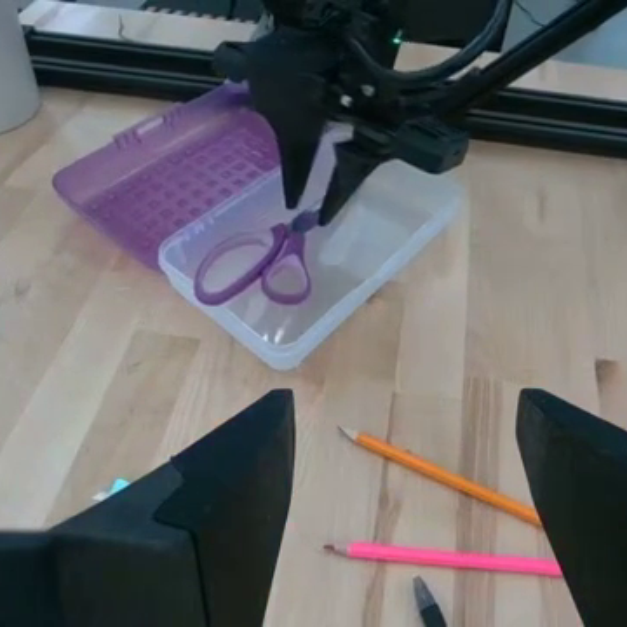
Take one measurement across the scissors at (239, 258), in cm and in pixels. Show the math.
Real size: about 7.7 cm
Edge pixels: (202, 259), (303, 257)
Apparent size = sqrt((303 - 202)^2 + (259 - 257)^2) = 101 px
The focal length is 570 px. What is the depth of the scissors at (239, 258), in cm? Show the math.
Distance from the camera = focal length * real size / apparent size = 570 * 7.7 / 101 = 43.5 cm
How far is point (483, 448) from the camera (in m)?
0.360
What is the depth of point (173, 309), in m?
0.419
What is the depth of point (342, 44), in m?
0.318
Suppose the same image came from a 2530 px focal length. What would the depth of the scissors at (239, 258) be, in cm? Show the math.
Distance from the camera = focal length * real size / apparent size = 2530 * 7.7 / 101 = 192.9 cm
